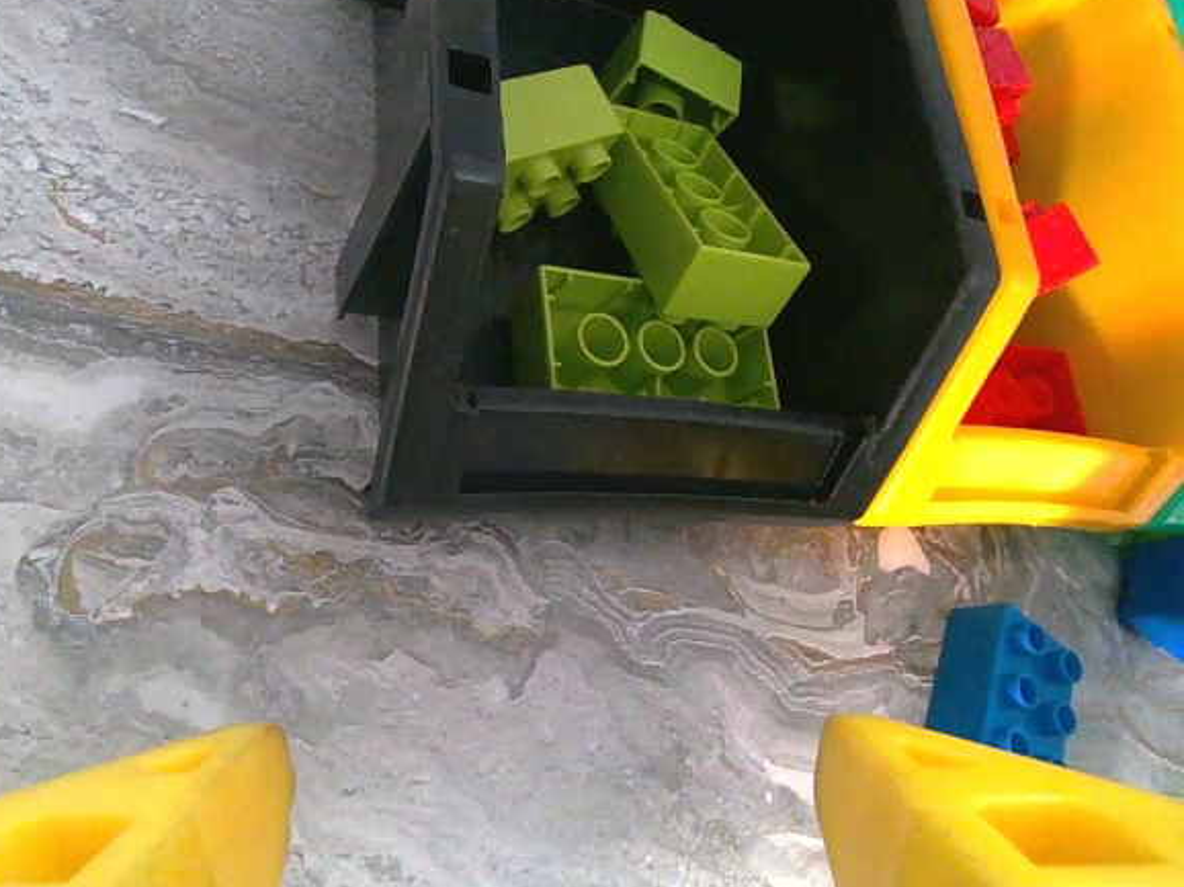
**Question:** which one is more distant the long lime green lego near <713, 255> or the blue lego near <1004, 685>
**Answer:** the blue lego

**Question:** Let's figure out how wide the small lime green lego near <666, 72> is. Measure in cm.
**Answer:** 2.2 centimetres

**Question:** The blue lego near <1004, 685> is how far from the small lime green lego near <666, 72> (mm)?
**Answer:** 188 millimetres

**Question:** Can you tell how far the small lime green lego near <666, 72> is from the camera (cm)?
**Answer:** 20.4 centimetres

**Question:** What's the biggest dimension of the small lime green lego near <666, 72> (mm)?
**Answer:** 35 millimetres

